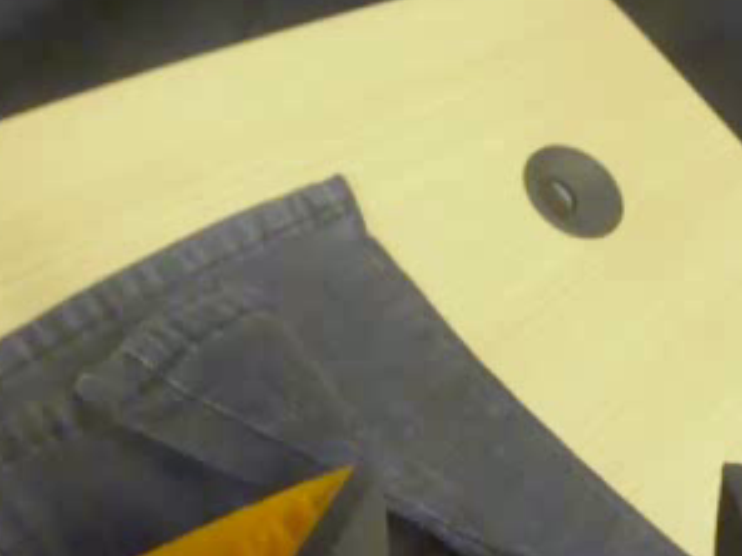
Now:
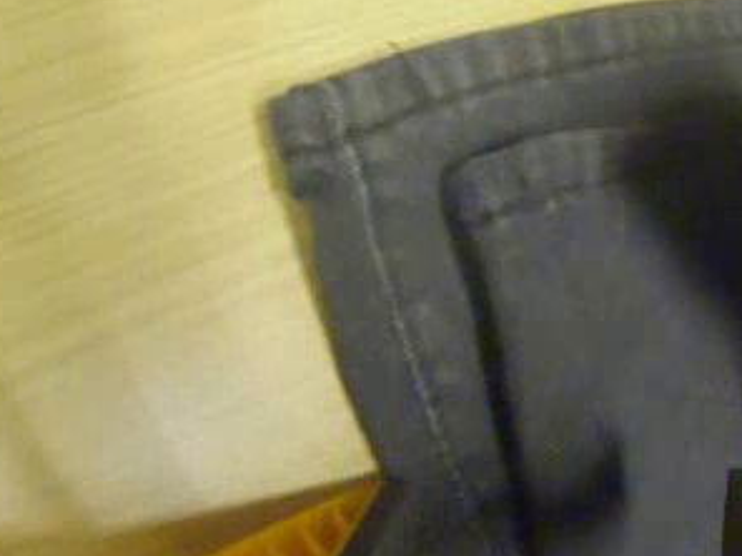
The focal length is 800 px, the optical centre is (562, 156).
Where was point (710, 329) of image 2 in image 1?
hidden
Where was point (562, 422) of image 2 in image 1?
out of view
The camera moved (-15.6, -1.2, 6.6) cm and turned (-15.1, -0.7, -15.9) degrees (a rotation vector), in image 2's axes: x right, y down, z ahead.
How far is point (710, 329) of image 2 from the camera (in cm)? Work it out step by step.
In image 1: hidden, so can't triangulate
Estimated depth: about 21.3 cm
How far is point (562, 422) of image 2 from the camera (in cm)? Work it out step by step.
In image 1: out of view, so can't triangulate
Estimated depth: about 18.1 cm
